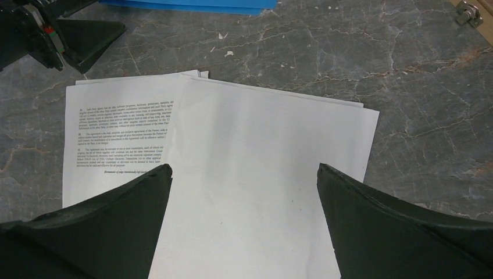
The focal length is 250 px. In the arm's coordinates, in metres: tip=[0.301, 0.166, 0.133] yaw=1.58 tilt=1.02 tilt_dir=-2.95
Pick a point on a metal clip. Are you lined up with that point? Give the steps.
Metal clip: at (471, 14)
Where the gripper would land if lowered straight down: (277, 168)
Error right in the image ≈ 0.179 m
Error up in the image ≈ 0.137 m
Image right, in the arm's axes = (cos(yaw), sin(yaw)) = (cos(1.58), sin(1.58)) = (-0.009, 1.000)
Image up, in the arm's axes = (-sin(yaw), cos(yaw)) = (-1.000, -0.009)
Move = error right * image right + error up * image up = 0.179 * (-0.009, 1.000) + 0.137 * (-1.000, -0.009) = (-0.139, 0.178) m
Goal = tip + move = (0.301, 0.166) + (-0.139, 0.178) = (0.162, 0.344) m
Length of the move = sqrt((-0.139)^2 + 0.178^2) = 0.226 m
Lined up (within 0.02 m)? 0.226 >= 0.02, so no
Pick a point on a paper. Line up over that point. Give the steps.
Paper: at (117, 110)
Where the gripper would land if lowered straight down: (277, 168)
Error right in the image ≈ -0.212 m
Error up in the image ≈ 0.077 m
Image right, in the arm's axes = (cos(yaw), sin(yaw)) = (cos(1.58), sin(1.58)) = (-0.009, 1.000)
Image up, in the arm's axes = (-sin(yaw), cos(yaw)) = (-1.000, -0.009)
Move = error right * image right + error up * image up = -0.212 * (-0.009, 1.000) + 0.077 * (-1.000, -0.009) = (-0.075, -0.213) m
Goal = tip + move = (0.301, 0.166) + (-0.075, -0.213) = (0.226, -0.047) m
Length of the move = sqrt((-0.075)^2 + (-0.213)^2) = 0.226 m
Lined up before moving (within 0.02 m)? 0.226 >= 0.02, so no
